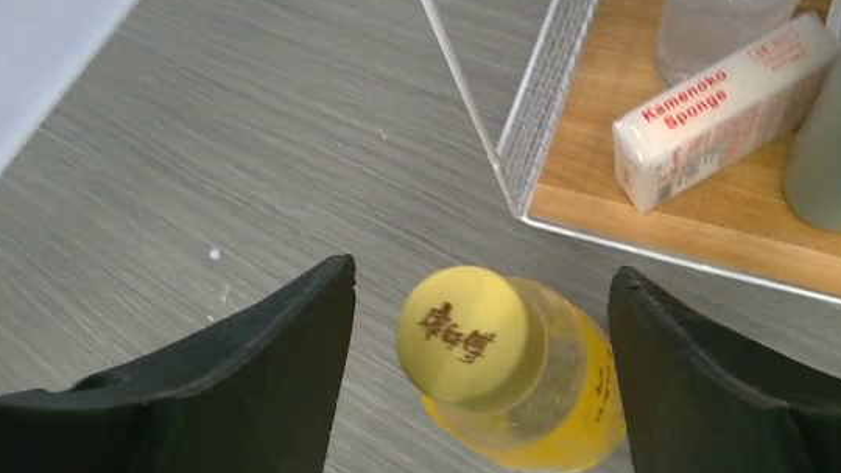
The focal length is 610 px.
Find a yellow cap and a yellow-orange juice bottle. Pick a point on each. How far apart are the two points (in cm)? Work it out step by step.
Yellow cap: at (472, 343), depth ≈ 12.5 cm
Yellow-orange juice bottle: at (510, 366), depth ≈ 12.3 cm
Offset across the image ≈ 0.9 cm
Depth offset = 12.5 - 12.3 = 0.2 cm
Straight-line distance = √(offset across the image² + depth offset²) = √(0.9² + 0.2²) = 0.9 cm
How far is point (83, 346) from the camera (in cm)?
39.9
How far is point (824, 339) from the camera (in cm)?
30.8
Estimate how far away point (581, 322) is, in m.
0.172
